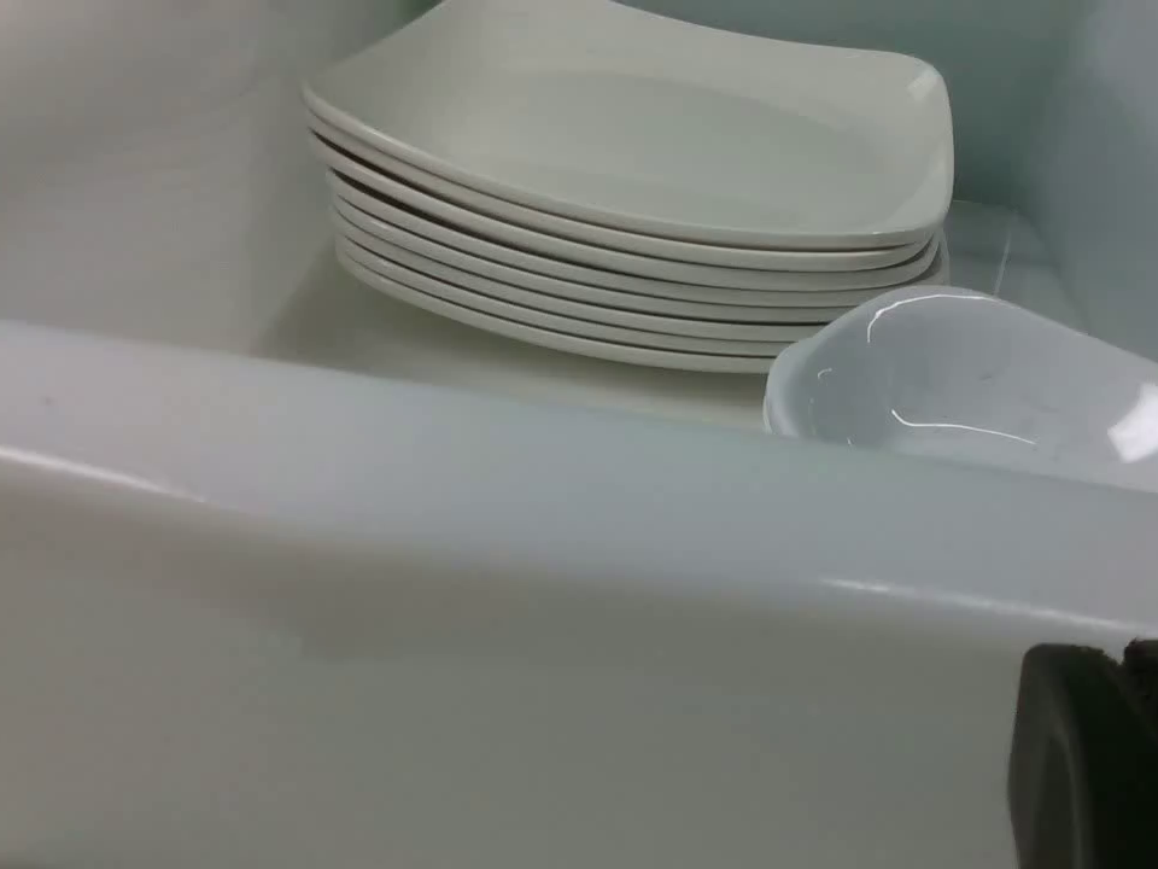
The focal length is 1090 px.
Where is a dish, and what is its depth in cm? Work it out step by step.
Position in the image: (685, 143)
Edges: (339, 63), (950, 176)
Size in the image = √((950 − 339)² + (176 − 63)²) = 621 px
True size ≈ 23.0 cm
Depth = focal length × true size / size in the image = 1090 × 23.0 / 621 = 40.4 cm
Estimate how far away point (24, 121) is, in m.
0.271
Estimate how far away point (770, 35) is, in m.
0.560
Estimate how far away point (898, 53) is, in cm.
55.7
